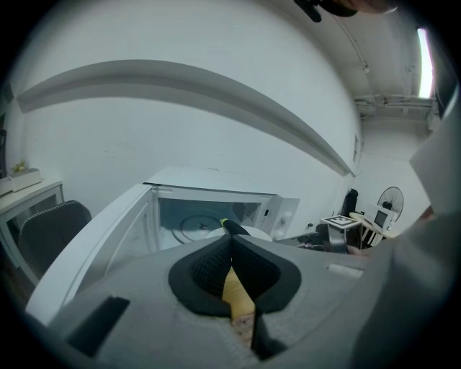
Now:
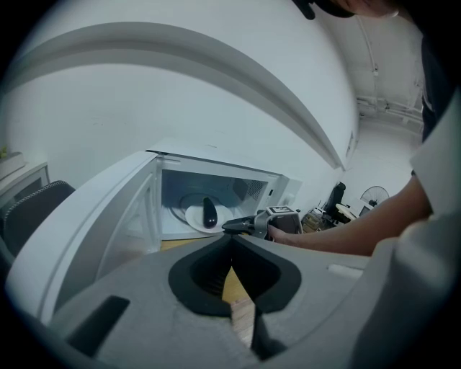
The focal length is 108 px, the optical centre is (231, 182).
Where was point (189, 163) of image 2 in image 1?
[180, 192]
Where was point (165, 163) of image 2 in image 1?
[159, 192]
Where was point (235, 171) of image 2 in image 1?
[224, 196]
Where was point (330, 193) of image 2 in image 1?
[343, 202]
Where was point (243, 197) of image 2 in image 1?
[241, 217]
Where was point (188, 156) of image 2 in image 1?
[178, 186]
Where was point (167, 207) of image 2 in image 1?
[168, 230]
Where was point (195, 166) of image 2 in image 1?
[185, 194]
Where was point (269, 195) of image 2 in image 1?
[265, 215]
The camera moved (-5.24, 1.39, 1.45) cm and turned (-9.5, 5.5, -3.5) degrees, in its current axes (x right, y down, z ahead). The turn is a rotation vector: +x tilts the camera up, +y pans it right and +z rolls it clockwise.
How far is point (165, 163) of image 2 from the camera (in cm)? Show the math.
In image 1: (159, 192)
Lens distortion: too large to triangulate
Depth by eye: about 17.9 cm
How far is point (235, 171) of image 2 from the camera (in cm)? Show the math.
In image 1: (224, 196)
Lens distortion: small
Without the rotation = (224, 196) rotated by (9.5, -5.5, 3.5) degrees = (213, 177)
Parallax in x = 213 - 235 = -22 px
Pixels from centre = 213 - 231 = -18 px
Depth = (focal length * move right - pixels from centre * move ahead) / parallax = (108 * (-5.24) - (-18) * 1.45) / (-22) = (-565.92 - (-26.1)) / (-22) = -539.82 / (-22) = 24.5 cm
